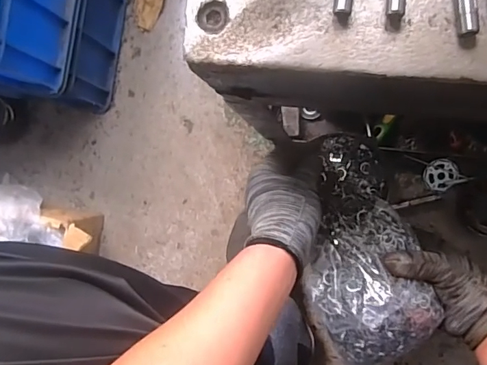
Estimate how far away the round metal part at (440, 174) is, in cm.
69.6
